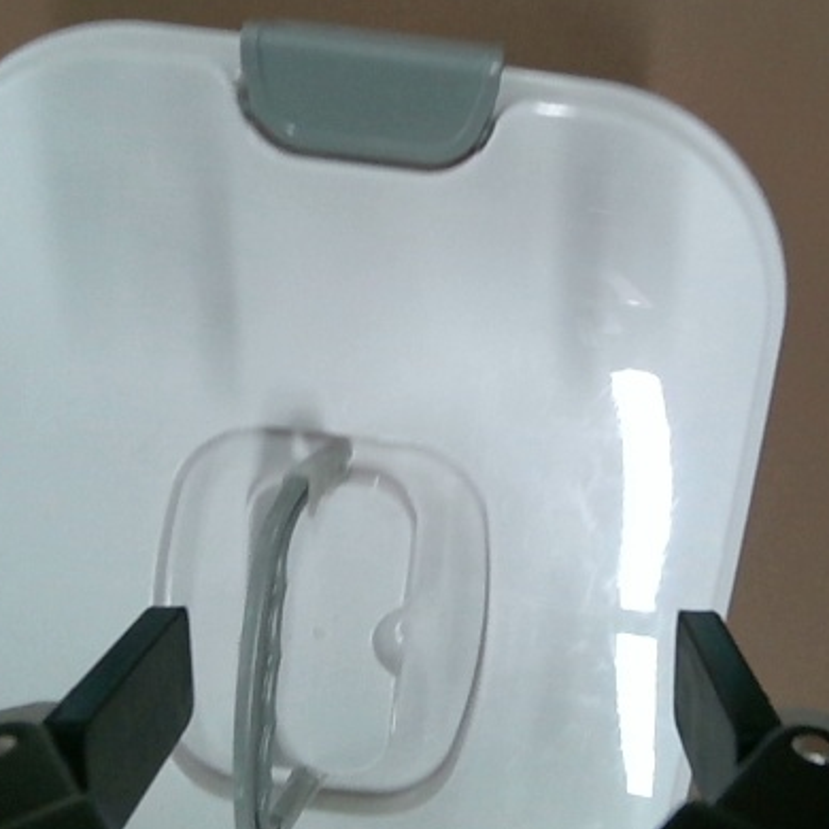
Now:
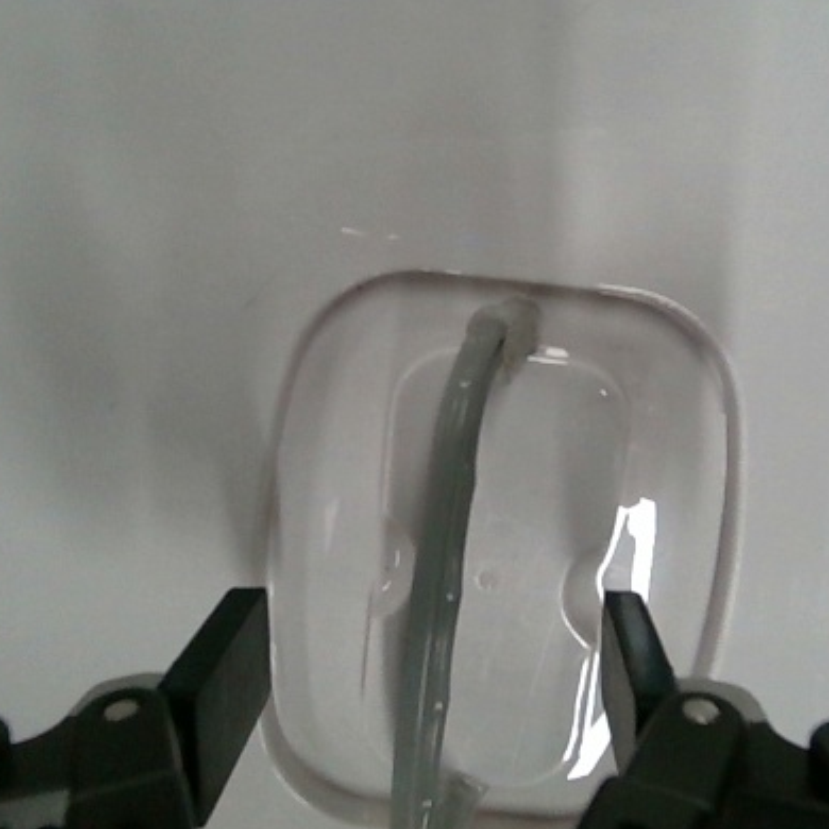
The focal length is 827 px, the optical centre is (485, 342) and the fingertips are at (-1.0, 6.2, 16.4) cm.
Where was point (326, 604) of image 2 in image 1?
[206, 646]
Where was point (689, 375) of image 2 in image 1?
[455, 496]
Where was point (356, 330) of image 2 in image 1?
[221, 463]
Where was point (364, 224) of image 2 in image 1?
[223, 394]
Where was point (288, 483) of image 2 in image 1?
[175, 566]
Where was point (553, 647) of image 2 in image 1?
[367, 677]
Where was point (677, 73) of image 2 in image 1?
[437, 299]
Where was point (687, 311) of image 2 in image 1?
[450, 455]
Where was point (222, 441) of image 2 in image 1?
[127, 537]
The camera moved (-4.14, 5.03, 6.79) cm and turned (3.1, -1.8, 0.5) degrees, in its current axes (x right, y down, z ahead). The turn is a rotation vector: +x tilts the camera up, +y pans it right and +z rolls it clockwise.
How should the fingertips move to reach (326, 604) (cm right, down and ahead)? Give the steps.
Same point in image 1: (206, 646)
Lens distortion: small
With the camera's turn undone = (206, 646) rotated by (-3.1, 1.8, -0.5) degrees = (232, 697)
Parallax in x = 232 − 326 = -94 px
Pixels from centre = 232 − 485 = -253 px
Depth = (focal length × move right − pixels from centre × move ahead) / parallax = (827 × (-4.14) − (-253) × 6.79) / (-94) = (-3423.78 − (-1717.87)) / (-94) = -1705.91 / (-94) = 18.1 cm
Right of the camera = (x − centre x) × depth / focal length = (326 − 485) × 18.1 / 827 = -3.5 cm
Down from the camera = (y − centre y) × depth / focal length = (604 − 342) × 18.1 / 827 = 5.7 cm
From the fingertips = (right, down, depth) − fingertips = (-3.5, 5.7, 18.1) − (-1.0, 6.2, 16.4) = (-2.5, -0.5, 1.7) cm
Between the fingers? no
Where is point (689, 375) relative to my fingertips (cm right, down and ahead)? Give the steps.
Same point in image 1: (455, 496)
Lens distortion: small
With the camera's turn undone = (455, 496) rotated by (-3.1, 1.8, -0.5) degrees = (482, 543)
Parallax in x = 482 − 689 = -207 px
Pixels from centre = 482 − 485 = -3 px
Depth = (focal length × move right − pixels from centre × move ahead) / parallax = (827 × (-4.14) − (-3) × 6.79) / (-207) = (-3423.78 − (-20.37)) / (-207) = -3403.41 / (-207) = 16.4 cm
Right of the camera = (x − centre x) × depth / focal length = (689 − 485) × 16.4 / 827 = 4.0 cm
Down from the camera = (y − centre y) × depth / focal length = (375 − 342) × 16.4 / 827 = 0.7 cm
From the fingertips = (right, down, depth) − fingertips = (4.0, 0.7, 16.4) − (-1.0, 6.2, 16.4) = (5.0, -5.5, 0.0) cm
Between the fingers? no
